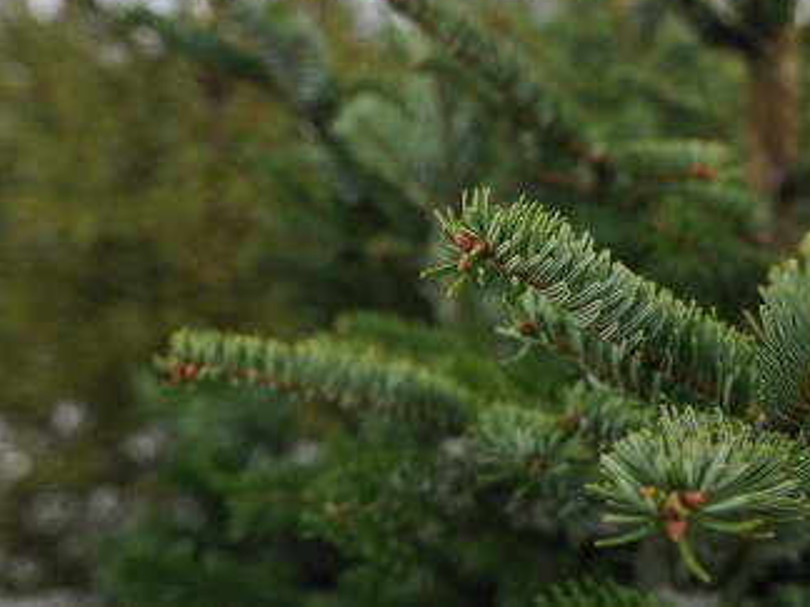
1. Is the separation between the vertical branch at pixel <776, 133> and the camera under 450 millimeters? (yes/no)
No
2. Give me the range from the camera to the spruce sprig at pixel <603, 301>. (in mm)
Roughly 340 millimeters
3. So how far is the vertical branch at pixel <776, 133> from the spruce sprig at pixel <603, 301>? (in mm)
Roughly 495 millimeters
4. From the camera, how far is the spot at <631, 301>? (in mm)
Roughly 345 millimeters
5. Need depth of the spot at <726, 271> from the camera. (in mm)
Roughly 584 millimeters
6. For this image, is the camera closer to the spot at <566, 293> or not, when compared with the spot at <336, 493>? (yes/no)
Yes
